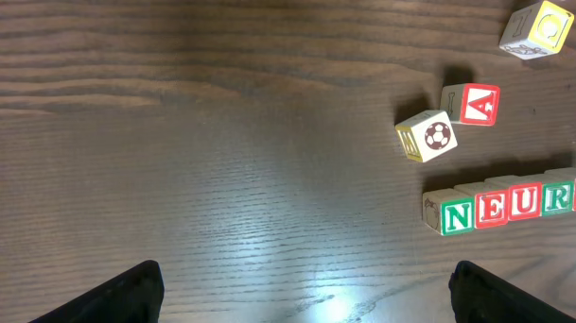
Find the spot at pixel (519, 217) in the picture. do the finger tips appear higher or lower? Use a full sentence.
In the picture, the finger tips appear lower than the spot at pixel (519, 217).
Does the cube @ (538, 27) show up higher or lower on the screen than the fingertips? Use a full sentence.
The cube @ (538, 27) is higher in the frame.
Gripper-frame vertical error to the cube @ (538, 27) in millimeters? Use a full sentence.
To bring the jaws onto the cube @ (538, 27) vertically in the wrist view, the gripper should travel 68 mm up.
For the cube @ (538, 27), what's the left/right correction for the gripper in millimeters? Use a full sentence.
Relative to the jaws, the side-to-side position of the cube @ (538, 27) is 176 mm right.
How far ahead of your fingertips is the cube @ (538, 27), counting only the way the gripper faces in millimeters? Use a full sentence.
Only counting the approach direction, the cube @ (538, 27) is forward of the fingertip plane by 181 mm.
